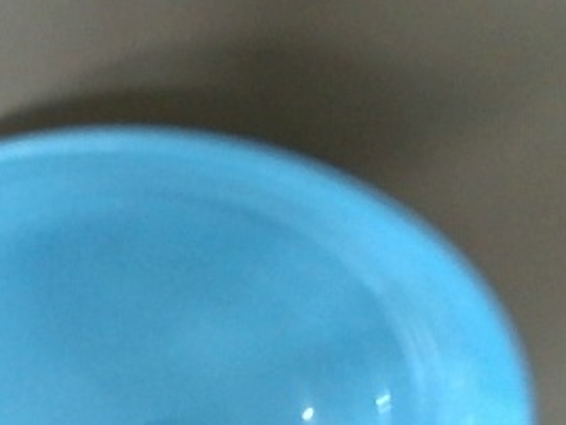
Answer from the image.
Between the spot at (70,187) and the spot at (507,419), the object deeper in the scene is the spot at (507,419).
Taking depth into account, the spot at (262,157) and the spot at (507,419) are 9.1 centimeters apart.
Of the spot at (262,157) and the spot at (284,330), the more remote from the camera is the spot at (284,330).
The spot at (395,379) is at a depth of 20.1 centimeters.
